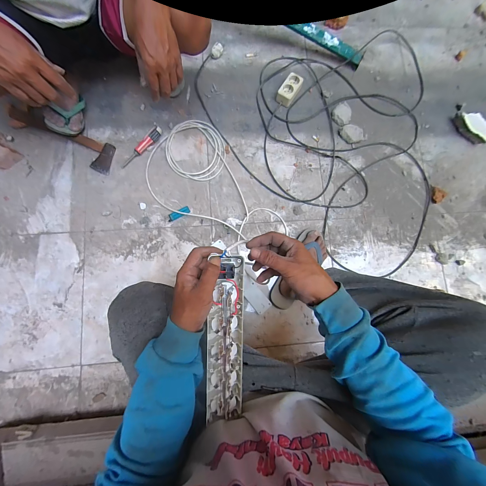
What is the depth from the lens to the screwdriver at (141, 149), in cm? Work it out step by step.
Edge pixels: (122, 168), (161, 128)
True size across the line of sight ≈ 18.3 cm
Apparent size = sqrt((161 - 122)^2 + (168 - 128)^2) = 56 px
Focal length ≈ 220 px
Depth = focal length * true size / apparent size = 220 * 18.3 / 56 = 71.9 cm
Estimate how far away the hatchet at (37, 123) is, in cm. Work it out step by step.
Edge pixels: (8, 114), (112, 162)
True size across the line of sight ≈ 37.2 cm
Apparent size = sqrt((112 - 8)^2 + (162 - 114)^2) = 115 px
Depth = focal length * true size / apparent size = 220 * 37.2 / 115 = 71.2 cm
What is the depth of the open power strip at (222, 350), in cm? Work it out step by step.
Edge pixels: (225, 256), (224, 418)
True size across the line of sight ≈ 25.5 cm
Apparent size = sqrt((225 - 224)^2 + (418 - 256)^2) = 162 px
Depth = focal length * true size / apparent size = 220 * 25.5 / 162 = 34.6 cm
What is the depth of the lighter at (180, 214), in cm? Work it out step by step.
Edge pixels: (168, 219), (189, 209)
True size across the line of sight ≈ 7.6 cm
Apparent size = sqrt((189 - 168)^2 + (219 - 209)^2) = 23 px
Depth = focal length * true size / apparent size = 220 * 7.6 / 23 = 72.7 cm
